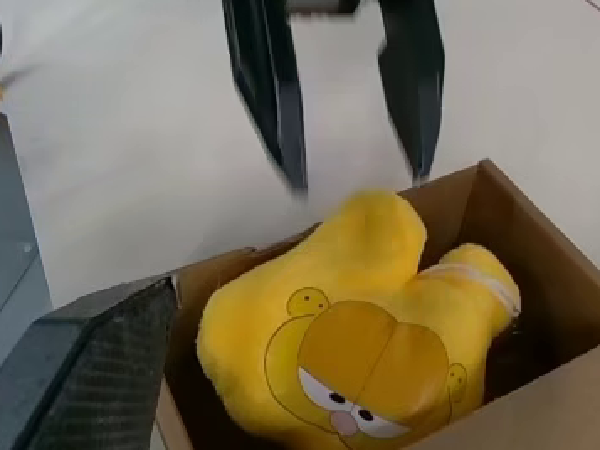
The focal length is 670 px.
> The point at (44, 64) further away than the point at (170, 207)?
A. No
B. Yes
B
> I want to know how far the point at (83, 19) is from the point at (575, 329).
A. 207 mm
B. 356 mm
B
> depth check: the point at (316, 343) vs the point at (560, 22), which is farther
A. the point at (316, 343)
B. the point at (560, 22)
B
